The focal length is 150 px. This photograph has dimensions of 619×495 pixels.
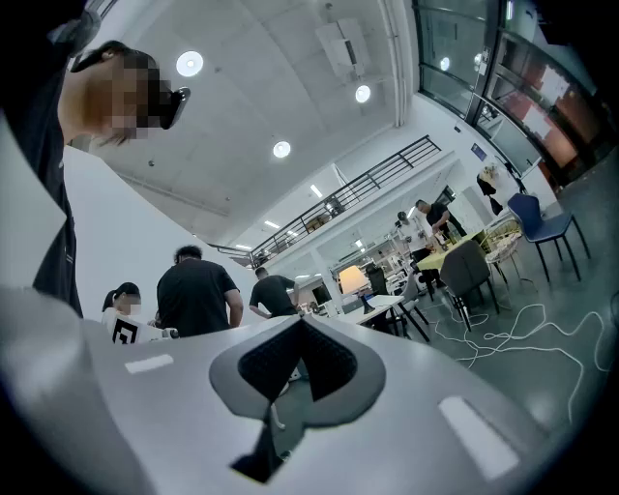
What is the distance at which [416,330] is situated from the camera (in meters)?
1.51

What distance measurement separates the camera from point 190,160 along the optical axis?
11.717ft

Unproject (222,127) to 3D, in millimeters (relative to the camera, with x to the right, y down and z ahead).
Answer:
(-2427, -3410, 3211)

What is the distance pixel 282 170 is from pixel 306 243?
3.00m

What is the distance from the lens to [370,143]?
164.54 inches

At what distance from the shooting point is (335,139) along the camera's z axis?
178.17 inches

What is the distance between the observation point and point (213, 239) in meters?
7.00

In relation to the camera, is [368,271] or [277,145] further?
[277,145]

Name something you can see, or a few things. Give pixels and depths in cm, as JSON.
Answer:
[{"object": "lamp", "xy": [353, 281], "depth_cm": 98.1}]

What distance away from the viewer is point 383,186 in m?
3.81

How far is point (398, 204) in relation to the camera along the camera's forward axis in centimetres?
385.2

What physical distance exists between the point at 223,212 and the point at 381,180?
629.5 cm

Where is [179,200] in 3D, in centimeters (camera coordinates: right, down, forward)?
(-491.6, -170.9, 447.5)

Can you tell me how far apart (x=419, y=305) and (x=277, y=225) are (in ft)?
22.95

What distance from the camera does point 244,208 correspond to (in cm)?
605.3

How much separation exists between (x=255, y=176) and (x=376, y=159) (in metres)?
4.27

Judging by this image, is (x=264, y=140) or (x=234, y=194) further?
(x=234, y=194)
